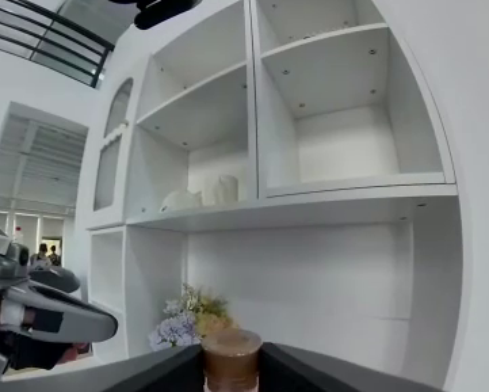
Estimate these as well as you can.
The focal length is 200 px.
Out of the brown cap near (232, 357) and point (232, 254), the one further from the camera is point (232, 254).
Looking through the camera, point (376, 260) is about 43.1cm away.
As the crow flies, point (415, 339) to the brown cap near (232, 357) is 48.4cm.
